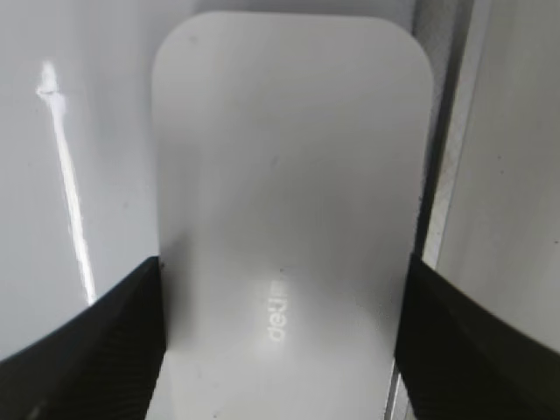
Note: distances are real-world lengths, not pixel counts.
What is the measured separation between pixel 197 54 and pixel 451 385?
0.278ft

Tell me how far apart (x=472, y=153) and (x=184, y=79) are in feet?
0.28

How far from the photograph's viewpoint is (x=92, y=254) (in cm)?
15.1

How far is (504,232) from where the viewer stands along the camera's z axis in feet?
0.45

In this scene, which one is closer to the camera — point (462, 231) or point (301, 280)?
point (301, 280)

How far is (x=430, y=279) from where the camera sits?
0.325 ft

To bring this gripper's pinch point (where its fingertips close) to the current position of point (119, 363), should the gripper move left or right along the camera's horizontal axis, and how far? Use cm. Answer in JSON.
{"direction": "left", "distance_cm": 3.1}

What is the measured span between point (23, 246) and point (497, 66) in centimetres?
16.4

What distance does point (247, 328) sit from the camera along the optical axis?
109 mm

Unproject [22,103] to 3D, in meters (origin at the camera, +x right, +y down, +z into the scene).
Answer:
(-0.080, -0.028, 0.134)

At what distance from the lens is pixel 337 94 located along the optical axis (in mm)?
95

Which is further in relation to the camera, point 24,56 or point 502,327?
point 24,56

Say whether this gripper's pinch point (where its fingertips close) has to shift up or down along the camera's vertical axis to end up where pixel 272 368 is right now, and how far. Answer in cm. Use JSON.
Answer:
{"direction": "down", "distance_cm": 2.0}

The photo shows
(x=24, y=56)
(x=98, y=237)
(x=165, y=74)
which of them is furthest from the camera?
(x=98, y=237)

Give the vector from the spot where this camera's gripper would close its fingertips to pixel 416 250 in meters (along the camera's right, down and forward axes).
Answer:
(0.044, -0.007, 0.015)

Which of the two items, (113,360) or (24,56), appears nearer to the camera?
(113,360)

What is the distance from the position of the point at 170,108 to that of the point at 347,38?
0.04 metres

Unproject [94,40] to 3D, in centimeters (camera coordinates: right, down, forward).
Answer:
(-5.4, -4.4, 12.3)

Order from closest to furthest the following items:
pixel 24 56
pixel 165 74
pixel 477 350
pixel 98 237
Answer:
pixel 477 350
pixel 165 74
pixel 24 56
pixel 98 237

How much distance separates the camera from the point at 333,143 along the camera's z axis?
0.10 meters

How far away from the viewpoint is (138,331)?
3.73 inches

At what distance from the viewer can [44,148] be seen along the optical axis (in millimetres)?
138

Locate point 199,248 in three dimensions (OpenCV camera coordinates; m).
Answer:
(-0.020, 0.013, 0.105)

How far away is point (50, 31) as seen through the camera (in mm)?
124

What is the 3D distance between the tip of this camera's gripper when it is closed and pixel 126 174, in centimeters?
6.0

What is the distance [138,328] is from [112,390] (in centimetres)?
1.6
